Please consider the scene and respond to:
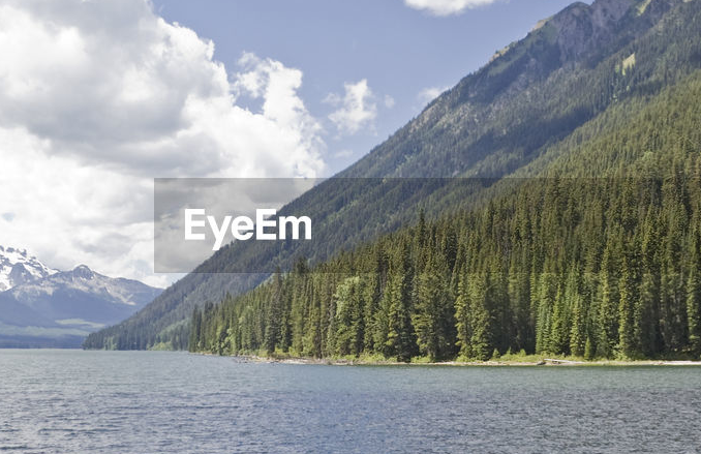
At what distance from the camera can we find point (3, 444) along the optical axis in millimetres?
40890

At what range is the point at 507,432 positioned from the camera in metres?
41.7

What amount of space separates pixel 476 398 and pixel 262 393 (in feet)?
79.2

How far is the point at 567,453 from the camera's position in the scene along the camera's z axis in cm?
3501

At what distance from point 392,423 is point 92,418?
22761 millimetres

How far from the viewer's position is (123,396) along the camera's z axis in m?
74.2

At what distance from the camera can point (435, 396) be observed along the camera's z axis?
215ft

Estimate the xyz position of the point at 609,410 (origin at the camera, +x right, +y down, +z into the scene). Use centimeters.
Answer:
(1869, 1328, 5193)

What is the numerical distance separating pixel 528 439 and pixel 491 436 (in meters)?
2.07

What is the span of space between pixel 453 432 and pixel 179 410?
26758mm

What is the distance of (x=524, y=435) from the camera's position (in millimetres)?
40484

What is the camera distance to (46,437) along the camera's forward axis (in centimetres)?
4323

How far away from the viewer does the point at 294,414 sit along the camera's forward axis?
5522 centimetres

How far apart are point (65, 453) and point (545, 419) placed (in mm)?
29411

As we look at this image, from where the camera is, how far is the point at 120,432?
150 ft

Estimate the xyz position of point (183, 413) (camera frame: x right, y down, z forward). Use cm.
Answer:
(-1320, 1482, 5709)

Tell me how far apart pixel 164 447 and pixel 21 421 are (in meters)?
18.3

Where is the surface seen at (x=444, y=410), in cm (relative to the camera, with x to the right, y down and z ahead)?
(706, 1386, 5421)
